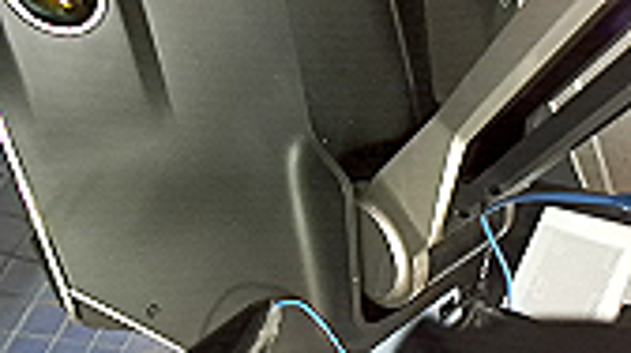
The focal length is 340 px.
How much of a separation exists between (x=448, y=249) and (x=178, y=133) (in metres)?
0.263

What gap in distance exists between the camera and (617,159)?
144.9 centimetres

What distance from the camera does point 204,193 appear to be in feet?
0.902

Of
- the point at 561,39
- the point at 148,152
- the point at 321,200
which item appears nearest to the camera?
the point at 561,39

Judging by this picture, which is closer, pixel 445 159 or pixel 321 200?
pixel 445 159

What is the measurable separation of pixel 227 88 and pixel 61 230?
157 mm

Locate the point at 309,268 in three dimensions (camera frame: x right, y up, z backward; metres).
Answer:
(-0.001, -0.083, -0.337)

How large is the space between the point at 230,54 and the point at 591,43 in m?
0.249

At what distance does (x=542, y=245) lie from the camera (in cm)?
89.3

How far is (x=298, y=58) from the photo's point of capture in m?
0.352

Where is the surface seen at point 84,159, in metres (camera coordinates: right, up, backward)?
(-0.154, 0.018, -0.228)

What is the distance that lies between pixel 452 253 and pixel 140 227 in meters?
0.279

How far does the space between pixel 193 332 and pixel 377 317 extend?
0.199 meters

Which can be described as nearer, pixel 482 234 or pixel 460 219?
pixel 460 219

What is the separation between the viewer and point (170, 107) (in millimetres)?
255

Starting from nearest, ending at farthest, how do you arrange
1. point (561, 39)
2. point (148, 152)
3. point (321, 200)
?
point (561, 39), point (148, 152), point (321, 200)

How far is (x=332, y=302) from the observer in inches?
13.80

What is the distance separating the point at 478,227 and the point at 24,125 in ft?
1.260

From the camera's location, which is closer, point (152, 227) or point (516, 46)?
point (516, 46)

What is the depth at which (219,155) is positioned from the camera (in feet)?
0.914

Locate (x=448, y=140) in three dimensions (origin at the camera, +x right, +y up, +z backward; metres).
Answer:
(0.102, 0.033, -0.248)

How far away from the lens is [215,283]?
28.8 cm

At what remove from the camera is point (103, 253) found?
0.786 feet
